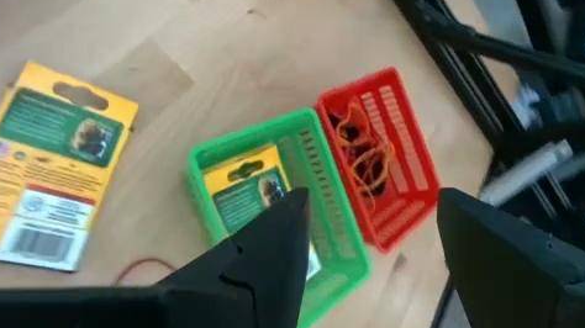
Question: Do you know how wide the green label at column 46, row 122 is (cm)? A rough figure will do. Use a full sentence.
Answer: The width of the green label at column 46, row 122 is 3 cm.

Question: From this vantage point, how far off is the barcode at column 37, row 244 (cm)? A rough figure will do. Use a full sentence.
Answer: In camera coordinates, the barcode at column 37, row 244 has a depth of 23 cm.

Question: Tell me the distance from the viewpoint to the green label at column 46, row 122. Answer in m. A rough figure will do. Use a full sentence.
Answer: The depth of the green label at column 46, row 122 is 0.25 m.

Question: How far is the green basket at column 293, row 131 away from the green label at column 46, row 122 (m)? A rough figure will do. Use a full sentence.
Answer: The direct distance between the green basket at column 293, row 131 and the green label at column 46, row 122 works out to 0.17 m.

